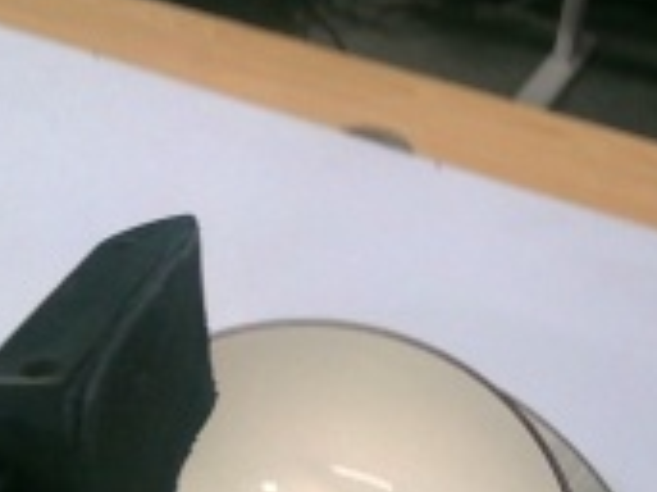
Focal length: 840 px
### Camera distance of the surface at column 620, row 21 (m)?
1.928 metres

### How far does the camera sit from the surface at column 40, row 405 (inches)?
2.6 inches

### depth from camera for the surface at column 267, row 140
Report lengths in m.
0.397 metres

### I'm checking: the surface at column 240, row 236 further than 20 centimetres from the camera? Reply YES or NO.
YES

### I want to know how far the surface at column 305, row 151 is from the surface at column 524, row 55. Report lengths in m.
1.521 metres

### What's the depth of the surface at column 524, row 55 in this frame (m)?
1.796 metres

